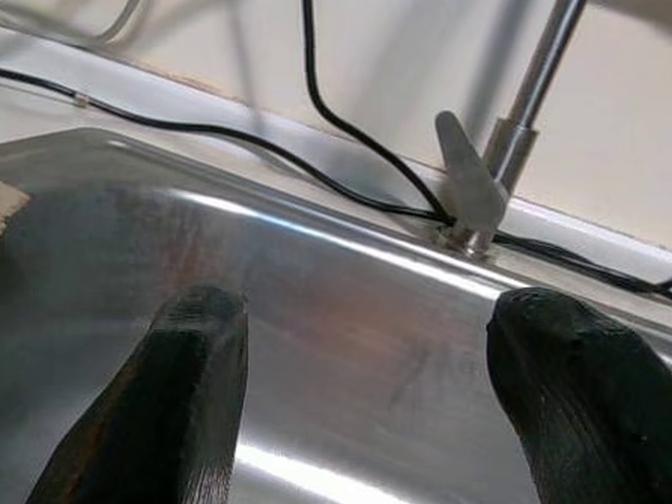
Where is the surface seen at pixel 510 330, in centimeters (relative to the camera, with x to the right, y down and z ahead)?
(2.7, 1.2, 9.5)

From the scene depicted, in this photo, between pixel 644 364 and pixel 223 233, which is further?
pixel 223 233

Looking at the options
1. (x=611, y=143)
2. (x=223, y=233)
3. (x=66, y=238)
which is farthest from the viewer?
(x=611, y=143)

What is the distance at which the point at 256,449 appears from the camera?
1.316 ft

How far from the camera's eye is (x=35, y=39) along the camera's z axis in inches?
17.97

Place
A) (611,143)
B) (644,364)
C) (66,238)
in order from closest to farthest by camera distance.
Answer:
(644,364), (66,238), (611,143)

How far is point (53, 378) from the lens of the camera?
335mm

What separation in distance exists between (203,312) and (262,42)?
393 millimetres

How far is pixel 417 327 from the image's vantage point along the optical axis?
1.228 feet

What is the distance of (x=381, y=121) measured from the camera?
447mm

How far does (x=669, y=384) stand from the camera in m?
0.069

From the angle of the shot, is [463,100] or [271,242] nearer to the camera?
[271,242]

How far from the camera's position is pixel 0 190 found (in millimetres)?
226

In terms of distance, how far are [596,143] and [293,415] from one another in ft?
0.934

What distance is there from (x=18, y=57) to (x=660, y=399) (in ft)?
1.655

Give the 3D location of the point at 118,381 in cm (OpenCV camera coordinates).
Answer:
(-2.6, 1.5, 7.1)

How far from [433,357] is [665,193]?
0.702ft

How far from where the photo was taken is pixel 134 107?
0.449 metres

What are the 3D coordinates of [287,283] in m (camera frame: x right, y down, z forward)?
(-0.031, 0.019, 0.371)

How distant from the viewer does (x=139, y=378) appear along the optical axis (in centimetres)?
7.0

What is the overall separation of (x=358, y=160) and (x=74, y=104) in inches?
8.45

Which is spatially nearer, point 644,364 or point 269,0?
point 644,364

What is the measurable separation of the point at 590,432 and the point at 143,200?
0.308 metres
